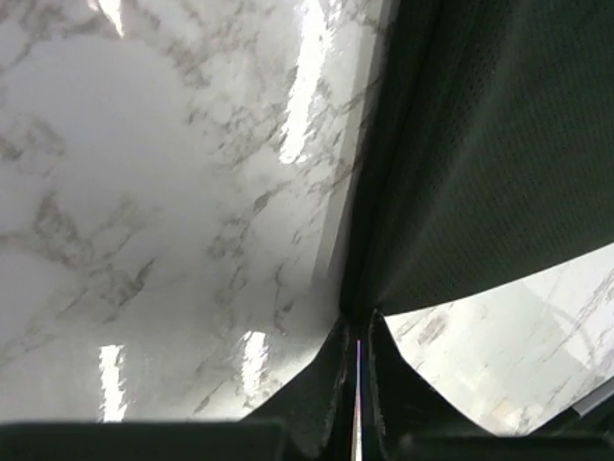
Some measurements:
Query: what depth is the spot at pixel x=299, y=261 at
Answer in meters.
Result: 0.12
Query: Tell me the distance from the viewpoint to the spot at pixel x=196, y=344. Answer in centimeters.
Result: 12
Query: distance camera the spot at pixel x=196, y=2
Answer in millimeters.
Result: 81
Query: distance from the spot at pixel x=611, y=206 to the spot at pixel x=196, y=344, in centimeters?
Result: 16
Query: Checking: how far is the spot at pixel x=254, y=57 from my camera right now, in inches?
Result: 4
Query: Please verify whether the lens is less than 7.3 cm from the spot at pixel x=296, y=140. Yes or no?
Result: no
